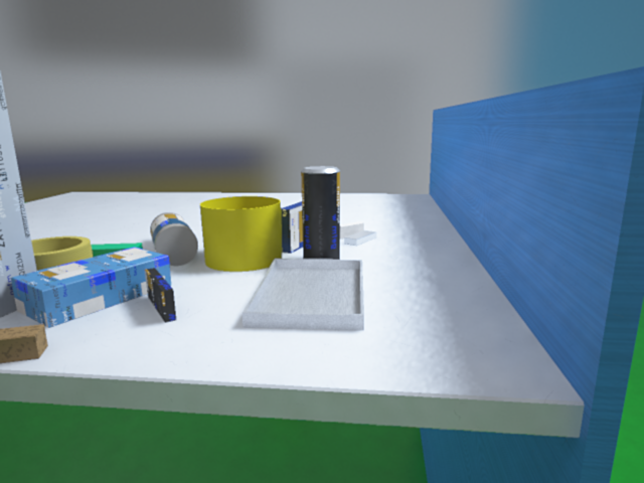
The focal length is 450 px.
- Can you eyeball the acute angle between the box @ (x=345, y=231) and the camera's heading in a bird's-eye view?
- ~55°
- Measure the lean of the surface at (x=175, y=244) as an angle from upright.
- ~0°
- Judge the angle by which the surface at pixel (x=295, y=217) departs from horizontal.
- ~90°
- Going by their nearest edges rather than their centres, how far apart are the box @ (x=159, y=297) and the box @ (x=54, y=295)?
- ~0.9cm
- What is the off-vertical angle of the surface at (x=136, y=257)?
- ~90°
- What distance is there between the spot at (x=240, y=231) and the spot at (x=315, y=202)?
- ~10.6cm
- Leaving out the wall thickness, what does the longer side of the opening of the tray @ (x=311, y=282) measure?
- ~17.3cm
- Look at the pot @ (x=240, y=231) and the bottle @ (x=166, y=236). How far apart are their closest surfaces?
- ~0.7cm
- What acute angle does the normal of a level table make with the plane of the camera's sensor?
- ~15°
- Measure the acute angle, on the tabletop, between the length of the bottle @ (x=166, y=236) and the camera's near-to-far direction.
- ~24°
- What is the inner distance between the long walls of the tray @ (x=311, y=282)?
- ~11.2cm
